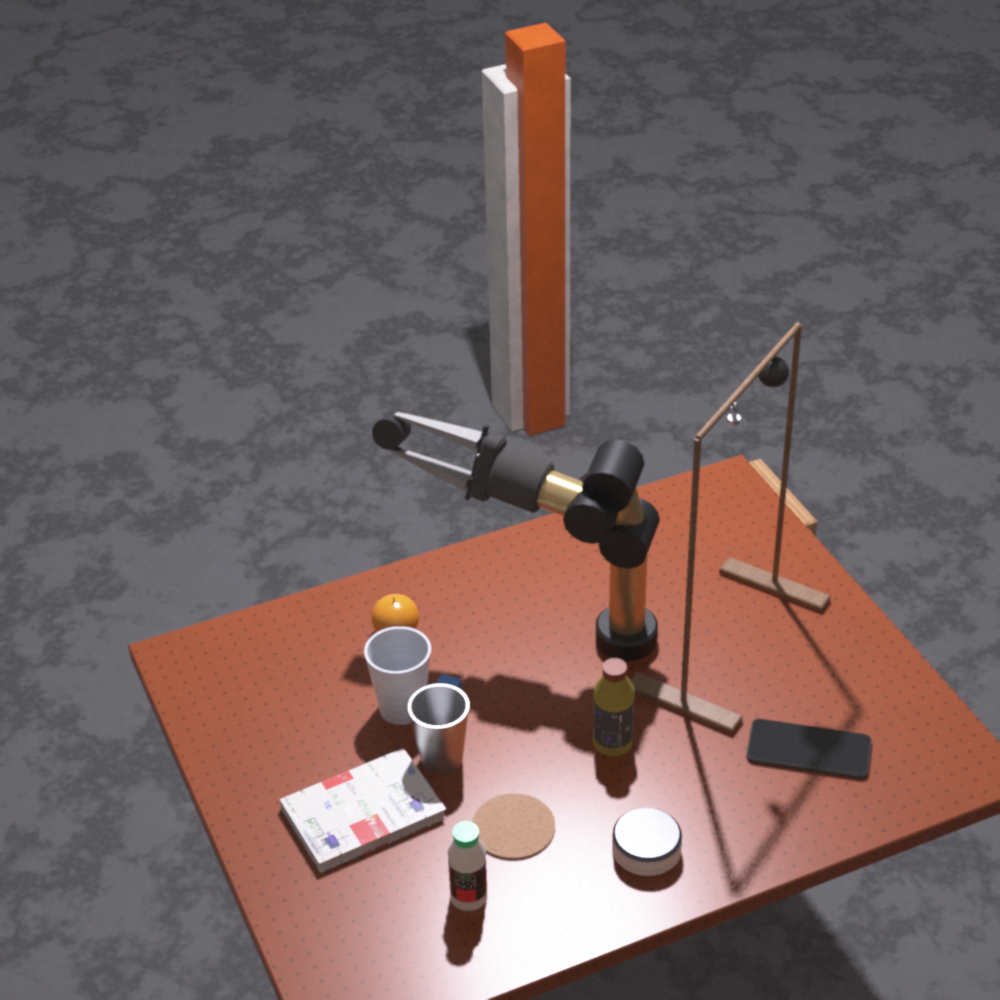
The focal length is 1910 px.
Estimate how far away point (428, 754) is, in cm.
243.0
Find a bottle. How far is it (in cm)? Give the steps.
Location: (613, 710)
Opposite edges: (594, 706), (633, 707)
Apparent size = √((633 - 594)² + (707 - 706)²) = 39 px
Actual size ≈ 4.9 cm
Depth = focal length × actual size / apparent size = 1910 × 4.9 / 39 = 240.0 cm
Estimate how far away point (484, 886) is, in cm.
227.8
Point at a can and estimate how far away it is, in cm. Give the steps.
Location: (646, 842)
Opposite edges: (612, 842), (681, 842)
Apparent size = 681 - 612 = 69 px
Actual size ≈ 8.3 cm
Depth = focal length × actual size / apparent size = 1910 × 8.3 / 69 = 229.8 cm
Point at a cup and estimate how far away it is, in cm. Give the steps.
Location: (439, 727)
Opposite edges: (438, 684), (438, 774)
Apparent size = 774 - 684 = 90 px
Actual size ≈ 11.5 cm
Depth = focal length × actual size / apparent size = 1910 × 11.5 / 90 = 244.1 cm
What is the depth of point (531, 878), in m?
2.325
